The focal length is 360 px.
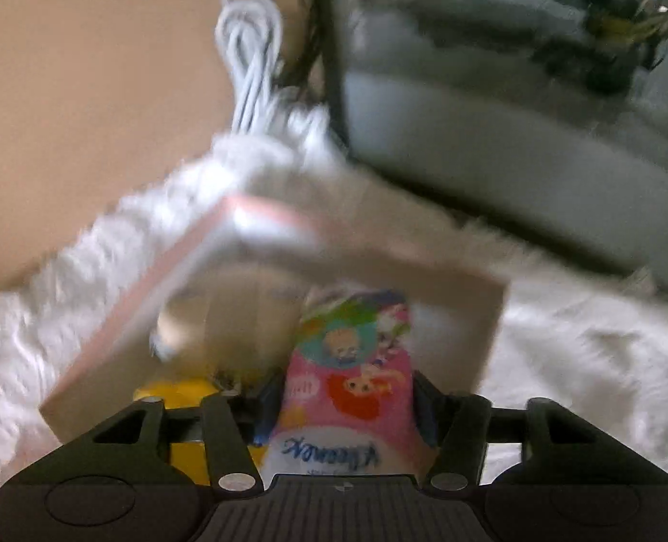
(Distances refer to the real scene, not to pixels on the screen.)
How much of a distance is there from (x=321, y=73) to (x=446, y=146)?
0.402ft

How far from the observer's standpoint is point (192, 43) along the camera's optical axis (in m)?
0.234

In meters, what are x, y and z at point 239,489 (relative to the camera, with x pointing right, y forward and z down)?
(-0.018, 0.057, 0.040)

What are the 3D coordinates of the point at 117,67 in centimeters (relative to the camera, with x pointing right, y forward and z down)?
(-15.6, 19.7, -14.8)

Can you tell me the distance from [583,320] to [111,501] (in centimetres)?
26.3

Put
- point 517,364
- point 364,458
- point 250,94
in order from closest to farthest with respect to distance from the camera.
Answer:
point 364,458, point 517,364, point 250,94

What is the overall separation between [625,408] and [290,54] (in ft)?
1.221

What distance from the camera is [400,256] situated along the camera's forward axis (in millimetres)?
197

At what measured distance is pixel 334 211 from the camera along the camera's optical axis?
27.8cm

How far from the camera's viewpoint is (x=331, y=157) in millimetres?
301

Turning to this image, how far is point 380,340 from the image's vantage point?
0.430 ft

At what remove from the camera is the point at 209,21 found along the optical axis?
9.21 inches

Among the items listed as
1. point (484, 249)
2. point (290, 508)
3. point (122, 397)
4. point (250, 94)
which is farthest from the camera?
point (250, 94)

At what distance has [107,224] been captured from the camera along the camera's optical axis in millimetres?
237

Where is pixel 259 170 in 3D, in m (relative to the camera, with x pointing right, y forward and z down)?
(-0.059, 0.278, -0.080)

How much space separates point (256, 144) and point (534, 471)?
285 millimetres

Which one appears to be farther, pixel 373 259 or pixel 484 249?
pixel 484 249

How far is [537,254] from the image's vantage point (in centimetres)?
22.6

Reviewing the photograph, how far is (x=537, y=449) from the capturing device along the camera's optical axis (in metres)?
0.061

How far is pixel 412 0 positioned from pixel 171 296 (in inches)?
10.09

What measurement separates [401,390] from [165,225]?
8.83 inches

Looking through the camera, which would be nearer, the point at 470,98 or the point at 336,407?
the point at 336,407

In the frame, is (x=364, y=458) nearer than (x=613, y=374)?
Yes
